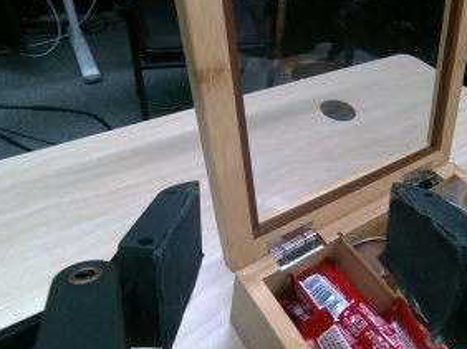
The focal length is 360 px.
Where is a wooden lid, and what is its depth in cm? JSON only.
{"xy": [249, 229], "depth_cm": 22.0}
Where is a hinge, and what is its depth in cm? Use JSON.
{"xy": [292, 245], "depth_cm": 24.2}
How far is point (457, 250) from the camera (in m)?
0.072
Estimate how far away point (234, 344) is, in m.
0.266
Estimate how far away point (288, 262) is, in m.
0.235
